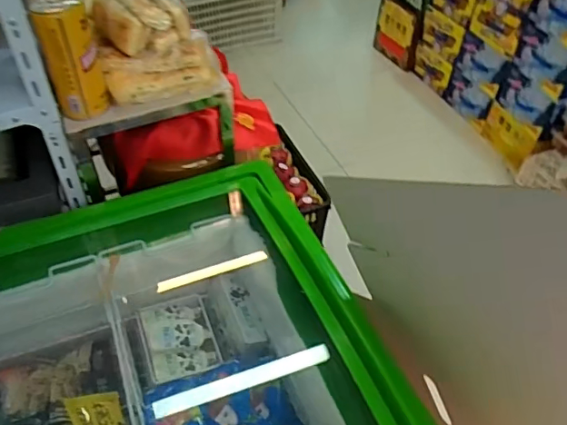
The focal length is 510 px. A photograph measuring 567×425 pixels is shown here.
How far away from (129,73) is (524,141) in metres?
1.734

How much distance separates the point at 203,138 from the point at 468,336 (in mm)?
616

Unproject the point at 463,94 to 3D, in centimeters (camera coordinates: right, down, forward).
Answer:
(76.5, -50.7, 240.1)

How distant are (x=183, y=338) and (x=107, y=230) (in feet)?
0.894

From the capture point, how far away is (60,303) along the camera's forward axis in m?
0.979

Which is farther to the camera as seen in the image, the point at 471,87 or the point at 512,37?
the point at 471,87

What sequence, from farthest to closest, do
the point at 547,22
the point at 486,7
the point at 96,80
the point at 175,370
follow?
the point at 486,7 → the point at 547,22 → the point at 175,370 → the point at 96,80

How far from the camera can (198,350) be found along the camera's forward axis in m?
0.947

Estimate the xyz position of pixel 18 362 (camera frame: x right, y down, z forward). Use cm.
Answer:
(-54.1, 30.7, 97.3)

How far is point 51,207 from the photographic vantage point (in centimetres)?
94.8

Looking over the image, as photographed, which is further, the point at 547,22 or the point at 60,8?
the point at 547,22

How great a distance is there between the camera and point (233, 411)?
862 mm

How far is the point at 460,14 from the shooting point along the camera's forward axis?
7.569ft

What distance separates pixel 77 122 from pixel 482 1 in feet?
6.072

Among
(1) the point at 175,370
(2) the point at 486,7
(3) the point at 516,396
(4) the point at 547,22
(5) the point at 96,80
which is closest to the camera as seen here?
(3) the point at 516,396

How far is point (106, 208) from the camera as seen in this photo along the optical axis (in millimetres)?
997

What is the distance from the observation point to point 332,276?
784 mm

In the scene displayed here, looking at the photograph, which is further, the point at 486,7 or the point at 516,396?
the point at 486,7

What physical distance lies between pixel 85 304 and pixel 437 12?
205.0 centimetres

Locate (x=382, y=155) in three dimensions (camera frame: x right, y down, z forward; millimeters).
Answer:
(387, -225, 2163)

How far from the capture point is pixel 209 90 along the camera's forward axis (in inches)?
35.39

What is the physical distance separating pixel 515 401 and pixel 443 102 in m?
1.961

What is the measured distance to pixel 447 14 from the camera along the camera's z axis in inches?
92.89
